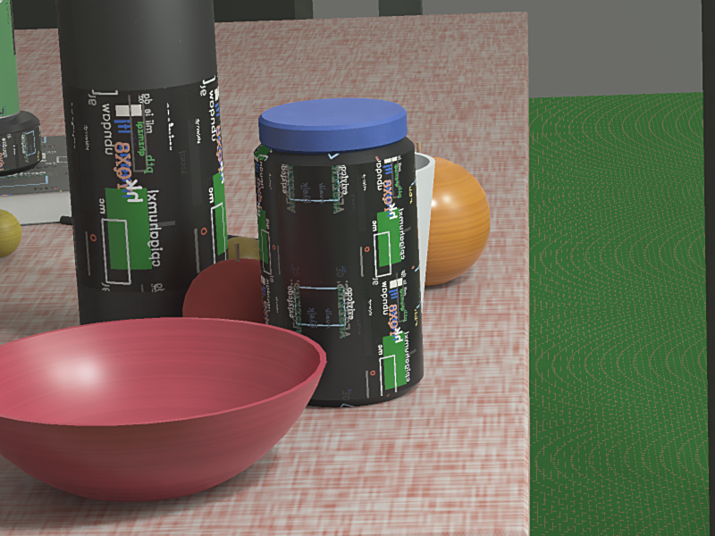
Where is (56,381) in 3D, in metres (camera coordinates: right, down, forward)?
(-0.154, 0.058, 1.400)

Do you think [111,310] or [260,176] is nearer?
[260,176]

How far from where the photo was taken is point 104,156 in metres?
1.52

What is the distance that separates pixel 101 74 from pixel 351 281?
0.656 feet

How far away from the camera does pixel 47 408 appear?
54.67 inches

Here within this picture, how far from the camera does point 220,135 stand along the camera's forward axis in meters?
1.55

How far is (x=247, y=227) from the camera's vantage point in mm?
1847

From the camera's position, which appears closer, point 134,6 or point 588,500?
point 134,6

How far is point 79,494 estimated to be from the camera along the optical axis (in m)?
1.30

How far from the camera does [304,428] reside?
140.9cm

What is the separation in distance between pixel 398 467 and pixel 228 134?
2.785 feet

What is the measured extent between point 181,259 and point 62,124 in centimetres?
71.5

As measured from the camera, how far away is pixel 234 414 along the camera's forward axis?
1.26 metres

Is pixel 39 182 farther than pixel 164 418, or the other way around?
pixel 39 182

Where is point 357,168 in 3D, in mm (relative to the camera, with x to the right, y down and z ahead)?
(0, -51, 1404)

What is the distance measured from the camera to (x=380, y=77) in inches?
93.13

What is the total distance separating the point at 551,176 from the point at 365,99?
3756mm
